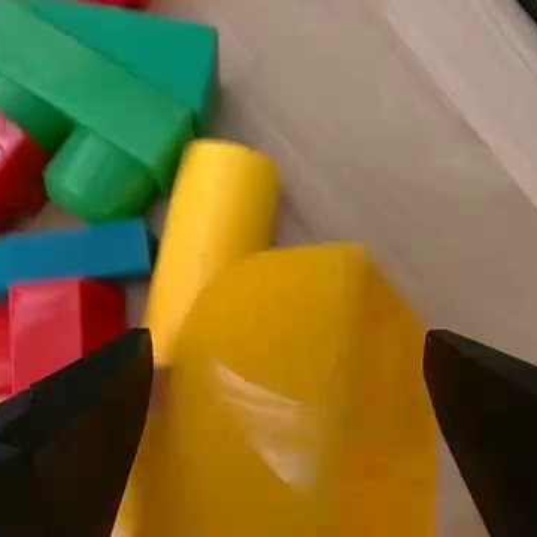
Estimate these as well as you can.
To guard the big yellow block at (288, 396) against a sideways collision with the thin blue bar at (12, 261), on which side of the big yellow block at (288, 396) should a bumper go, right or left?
Left

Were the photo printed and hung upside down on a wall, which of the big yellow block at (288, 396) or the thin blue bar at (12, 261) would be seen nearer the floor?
The thin blue bar

